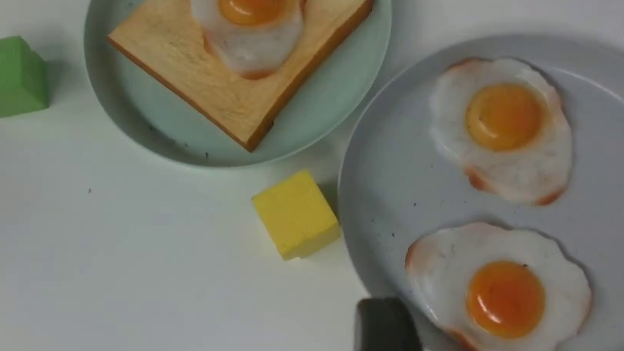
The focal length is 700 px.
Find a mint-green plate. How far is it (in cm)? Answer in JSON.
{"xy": [153, 116], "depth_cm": 43.3}
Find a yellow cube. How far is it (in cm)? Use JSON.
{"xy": [294, 210], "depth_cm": 36.8}
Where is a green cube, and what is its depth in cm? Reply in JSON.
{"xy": [6, 68], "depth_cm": 42.4}
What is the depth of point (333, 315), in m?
0.382
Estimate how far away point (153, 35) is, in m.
0.431
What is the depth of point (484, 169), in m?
0.383
